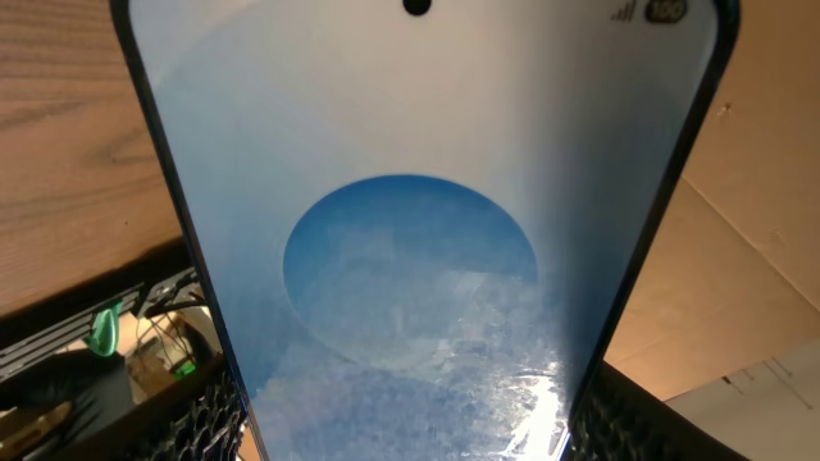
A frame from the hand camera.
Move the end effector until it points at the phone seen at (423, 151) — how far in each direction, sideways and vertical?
3 millimetres right / 55 millimetres up.
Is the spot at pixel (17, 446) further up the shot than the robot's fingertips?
No.
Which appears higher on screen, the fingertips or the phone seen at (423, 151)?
The phone seen at (423, 151).
